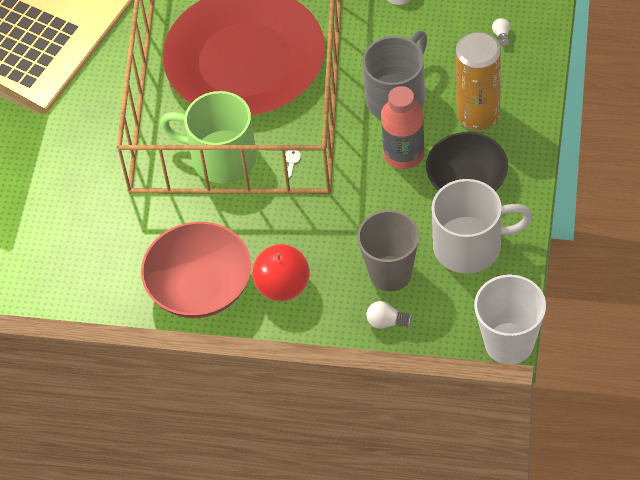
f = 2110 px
So how far away from us is the mug at column 394, row 69 in this picture? -> 2.6 m
The bowl at column 467, row 160 is how far from the camera? -> 2.6 m
Distance of the can at column 478, row 81 relative to the bowl at column 467, row 160? -> 0.1 m
What's the depth to the can at column 478, row 81? -> 2.5 m
Depth of point column 483, row 212 from the viewer? -> 2.5 m
